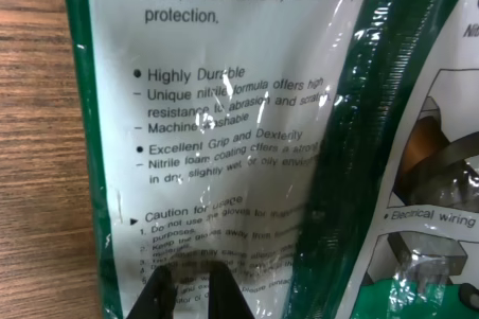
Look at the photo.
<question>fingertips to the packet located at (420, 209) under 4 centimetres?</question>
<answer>no</answer>
